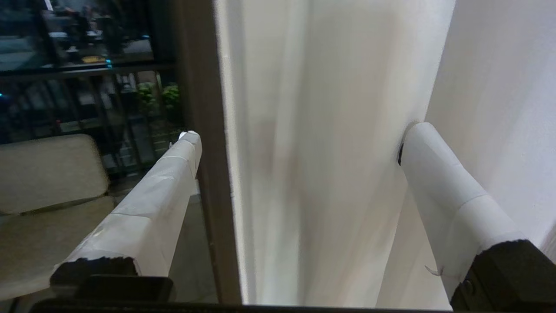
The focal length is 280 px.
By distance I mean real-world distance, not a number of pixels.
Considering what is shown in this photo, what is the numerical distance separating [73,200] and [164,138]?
2.012ft

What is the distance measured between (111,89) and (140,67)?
0.688 ft

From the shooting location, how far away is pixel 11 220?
1.47m

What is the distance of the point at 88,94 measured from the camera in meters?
1.56

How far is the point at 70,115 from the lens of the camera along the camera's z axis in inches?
62.25

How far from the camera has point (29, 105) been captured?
1472 mm

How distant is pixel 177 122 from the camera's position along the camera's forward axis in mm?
1830

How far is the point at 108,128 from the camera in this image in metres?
1.69

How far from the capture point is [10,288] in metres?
1.16

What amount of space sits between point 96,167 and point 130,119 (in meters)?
0.35

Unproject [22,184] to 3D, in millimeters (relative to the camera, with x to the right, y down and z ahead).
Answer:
(-1306, 136, 1395)

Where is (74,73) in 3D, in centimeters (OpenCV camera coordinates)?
(-110.7, -45.0, 148.0)

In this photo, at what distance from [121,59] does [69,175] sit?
0.69 meters

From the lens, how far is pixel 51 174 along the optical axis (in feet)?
4.71

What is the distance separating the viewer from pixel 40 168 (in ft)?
4.62

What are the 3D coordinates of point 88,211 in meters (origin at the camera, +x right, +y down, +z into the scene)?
(-1.074, 0.299, 1.550)

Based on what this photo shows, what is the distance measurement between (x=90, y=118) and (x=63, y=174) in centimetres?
36.0

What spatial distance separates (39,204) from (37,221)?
0.10m
